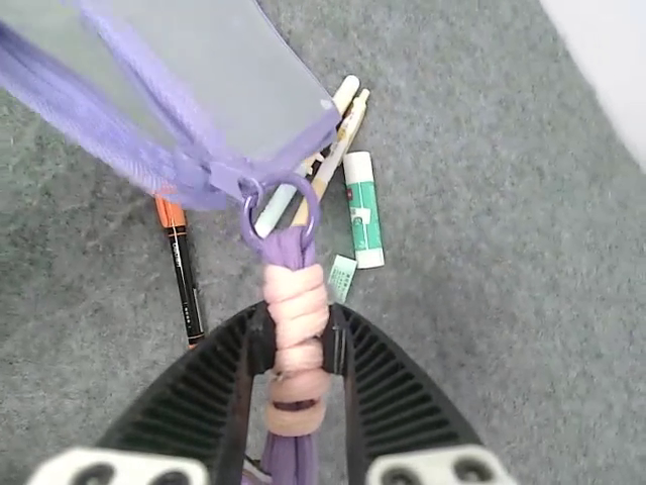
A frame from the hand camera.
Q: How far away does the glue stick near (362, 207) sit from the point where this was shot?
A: 31.7cm
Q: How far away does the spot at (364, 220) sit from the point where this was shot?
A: 31.7cm
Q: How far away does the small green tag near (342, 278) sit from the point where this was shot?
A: 32.1cm
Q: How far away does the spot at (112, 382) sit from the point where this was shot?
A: 27.5cm
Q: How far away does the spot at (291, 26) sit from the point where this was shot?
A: 32.7cm
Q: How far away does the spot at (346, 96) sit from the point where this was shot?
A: 32.8cm
